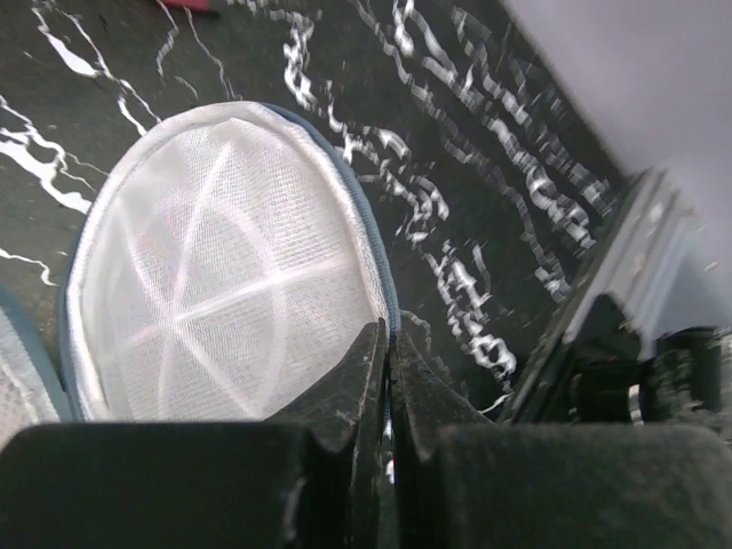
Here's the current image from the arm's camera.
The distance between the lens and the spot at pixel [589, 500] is 30 mm.
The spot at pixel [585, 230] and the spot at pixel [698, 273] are 191 mm apart.
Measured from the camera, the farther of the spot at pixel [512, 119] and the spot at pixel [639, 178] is the spot at pixel [639, 178].
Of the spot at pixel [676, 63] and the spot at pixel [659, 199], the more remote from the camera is the spot at pixel [659, 199].
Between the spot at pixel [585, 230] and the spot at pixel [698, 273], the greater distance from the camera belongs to the spot at pixel [698, 273].
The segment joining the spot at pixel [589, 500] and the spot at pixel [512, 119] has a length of 432 mm.
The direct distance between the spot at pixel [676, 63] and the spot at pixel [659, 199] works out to 139 mm.
